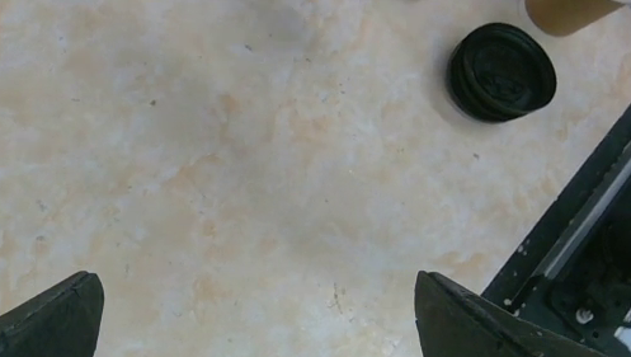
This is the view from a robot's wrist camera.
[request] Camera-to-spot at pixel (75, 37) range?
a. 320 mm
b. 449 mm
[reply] b
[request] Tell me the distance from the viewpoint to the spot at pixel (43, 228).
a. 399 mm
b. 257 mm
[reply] a
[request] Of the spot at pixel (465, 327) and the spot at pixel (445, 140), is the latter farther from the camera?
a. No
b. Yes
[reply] b
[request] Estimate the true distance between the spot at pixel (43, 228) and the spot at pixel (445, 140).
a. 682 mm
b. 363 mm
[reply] b
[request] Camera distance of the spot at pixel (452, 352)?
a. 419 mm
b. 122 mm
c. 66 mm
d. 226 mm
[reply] b
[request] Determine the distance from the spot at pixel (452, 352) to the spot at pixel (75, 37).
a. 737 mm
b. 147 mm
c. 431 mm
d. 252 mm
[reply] c
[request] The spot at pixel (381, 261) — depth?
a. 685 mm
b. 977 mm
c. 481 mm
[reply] c
